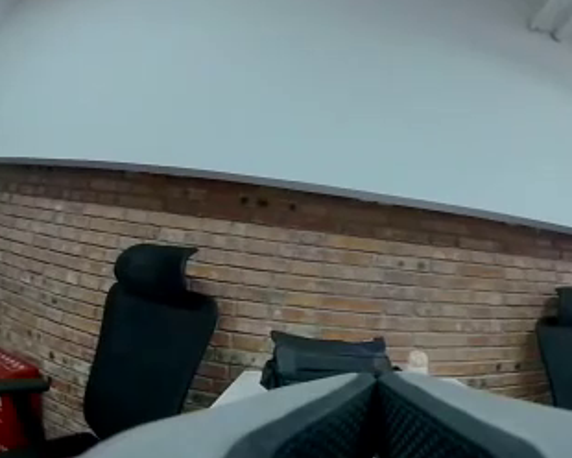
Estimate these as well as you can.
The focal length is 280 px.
> Estimate the true distance between the point at [144, 396] and the point at [421, 133].
1.267 metres.
> At what distance from the camera does the point at [196, 76] appear?
1.099 metres.
> How far does the camera sit from the point at [436, 231]?
0.995 metres.
> Depth reading at the point at [144, 396]?
0.736 metres.
> What's the distance from my viewpoint to the point at [510, 388]?
0.802 metres.
> Tell me the distance between the point at [196, 76] and the point at [510, 388].
1.845 metres.
